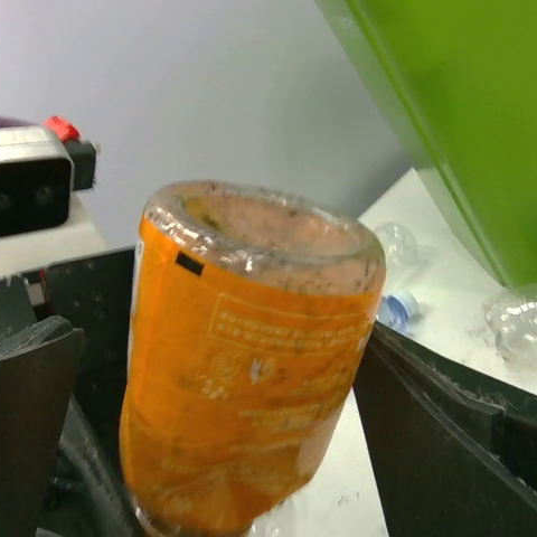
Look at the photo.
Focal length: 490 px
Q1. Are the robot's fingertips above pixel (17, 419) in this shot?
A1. Yes.

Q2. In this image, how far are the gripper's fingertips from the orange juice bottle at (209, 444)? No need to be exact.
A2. 46mm.

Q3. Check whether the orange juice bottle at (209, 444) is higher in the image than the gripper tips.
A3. No.

